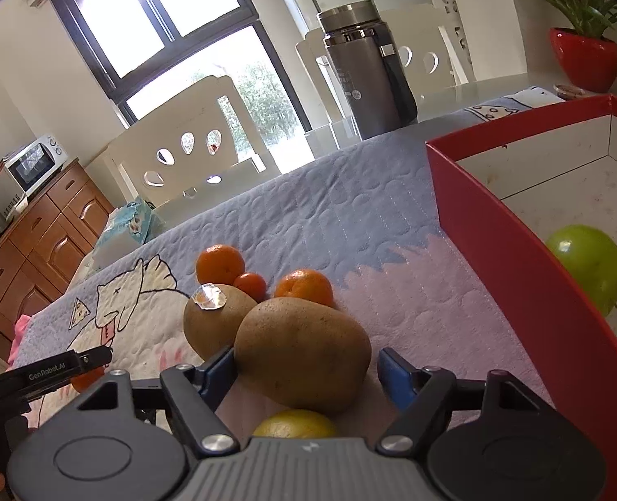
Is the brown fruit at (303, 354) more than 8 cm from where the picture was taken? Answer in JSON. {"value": true}
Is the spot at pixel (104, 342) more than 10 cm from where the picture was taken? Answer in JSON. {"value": true}
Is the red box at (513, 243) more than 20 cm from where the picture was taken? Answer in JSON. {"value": false}
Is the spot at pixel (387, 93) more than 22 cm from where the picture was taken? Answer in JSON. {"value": true}
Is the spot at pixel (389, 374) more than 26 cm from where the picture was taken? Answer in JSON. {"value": false}
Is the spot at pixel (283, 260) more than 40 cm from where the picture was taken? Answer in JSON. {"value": false}
